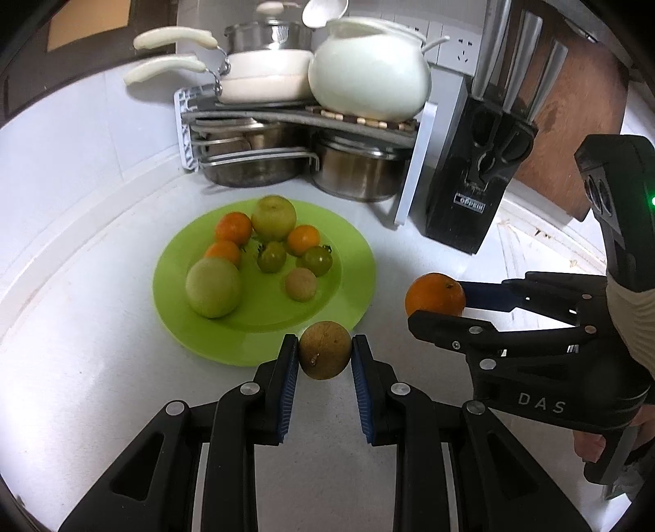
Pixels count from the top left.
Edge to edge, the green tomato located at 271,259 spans 27mm.
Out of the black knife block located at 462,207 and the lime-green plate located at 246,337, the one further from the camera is the black knife block.
